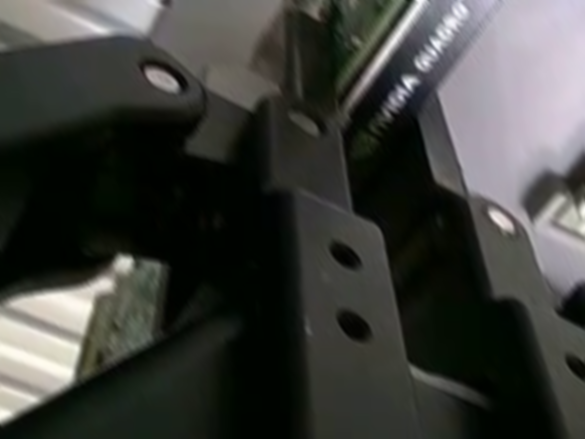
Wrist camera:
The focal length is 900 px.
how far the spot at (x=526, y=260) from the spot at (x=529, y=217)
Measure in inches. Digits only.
8.4
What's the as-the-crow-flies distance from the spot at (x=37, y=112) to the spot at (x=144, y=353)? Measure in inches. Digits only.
1.1
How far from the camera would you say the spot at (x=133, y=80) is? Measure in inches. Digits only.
4.2
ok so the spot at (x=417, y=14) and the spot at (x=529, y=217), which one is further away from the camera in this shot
spot at (x=529, y=217)
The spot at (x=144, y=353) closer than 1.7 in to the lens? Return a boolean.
False
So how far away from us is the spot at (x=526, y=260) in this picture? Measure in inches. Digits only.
4.6
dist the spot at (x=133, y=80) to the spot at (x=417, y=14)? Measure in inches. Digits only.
1.7
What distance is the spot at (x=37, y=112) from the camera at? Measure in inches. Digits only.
3.6
